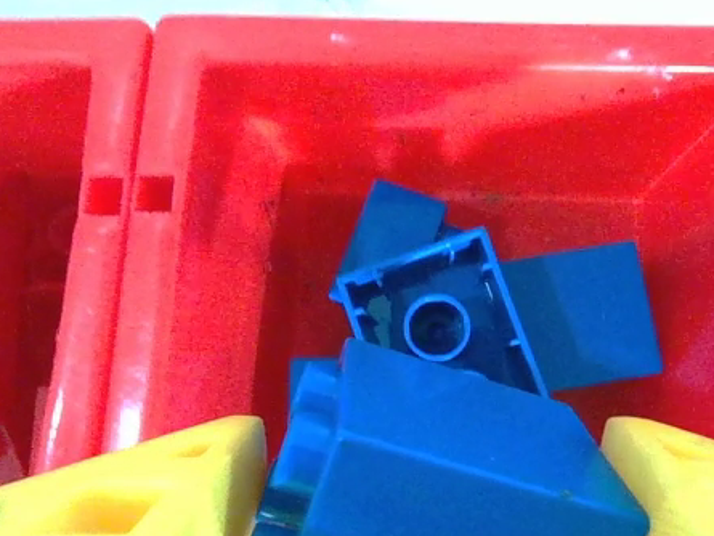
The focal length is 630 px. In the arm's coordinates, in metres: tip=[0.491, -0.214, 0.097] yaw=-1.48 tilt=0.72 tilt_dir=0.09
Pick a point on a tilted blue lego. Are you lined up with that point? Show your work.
Tilted blue lego: at (448, 501)
Going straight down, the gripper lands at: (435, 451)
Offset right in the image ≈ 0.002 m
Offset up in the image ≈ -0.003 m
Image right, in the arm's axes = (cos(yaw), sin(yaw)) = (cos(-1.48), sin(-1.48)) = (0.091, -0.996)
Image up, in the arm's axes = (-sin(yaw), cos(yaw)) = (0.996, 0.091)
Move = offset right · image right + offset up · image up = 0.002 · (0.091, -0.996) + (-0.003) · (0.996, 0.091) = (-0.003, -0.002) m
New position = tip + move = (0.491, -0.214) + (-0.003, -0.002) = (0.488, -0.216) m
Length of the move = √((-0.003)² + (-0.002)²) = 0.004 m
Lined up (within 0.02 m)? 0.004 < 0.02, so yes
